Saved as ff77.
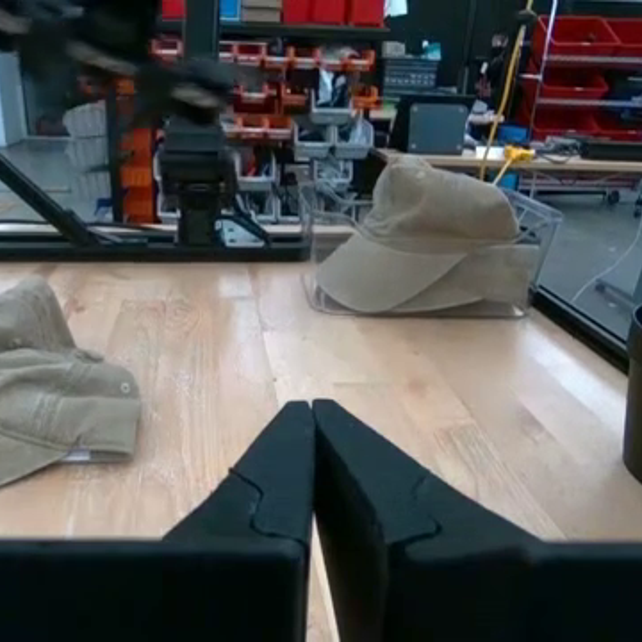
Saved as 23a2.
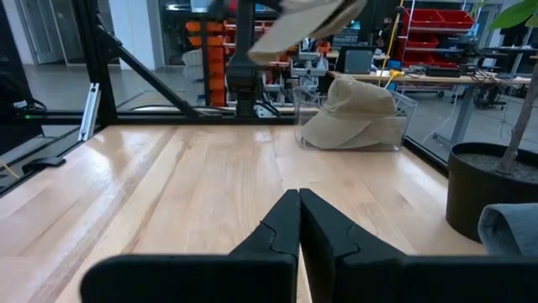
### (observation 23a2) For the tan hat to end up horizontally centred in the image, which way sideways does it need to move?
left

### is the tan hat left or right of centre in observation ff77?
right

